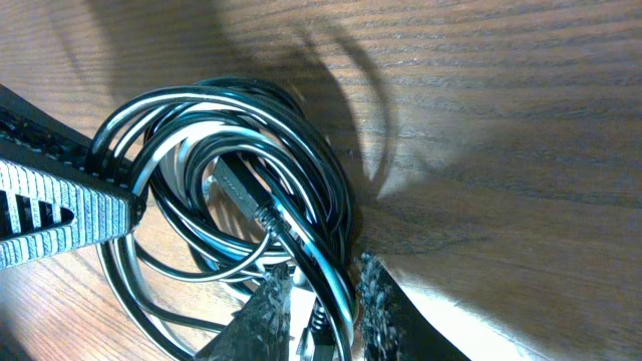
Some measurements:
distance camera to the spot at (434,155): 3.8 in
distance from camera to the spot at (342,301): 3.8 in
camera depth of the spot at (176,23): 5.8 in
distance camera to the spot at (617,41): 2.9 in
